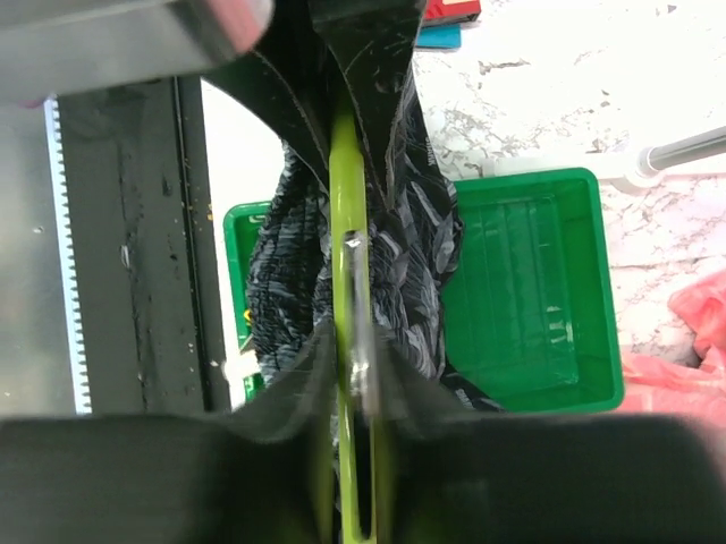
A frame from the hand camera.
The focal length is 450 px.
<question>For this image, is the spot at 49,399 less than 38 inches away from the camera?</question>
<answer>Yes</answer>
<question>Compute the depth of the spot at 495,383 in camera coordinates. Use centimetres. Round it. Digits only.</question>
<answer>49</answer>
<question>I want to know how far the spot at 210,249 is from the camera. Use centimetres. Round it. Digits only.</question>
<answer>48</answer>
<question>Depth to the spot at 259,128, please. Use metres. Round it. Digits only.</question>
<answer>0.48</answer>
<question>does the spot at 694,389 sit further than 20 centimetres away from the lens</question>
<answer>Yes</answer>
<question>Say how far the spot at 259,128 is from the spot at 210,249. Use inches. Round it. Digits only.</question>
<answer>6</answer>
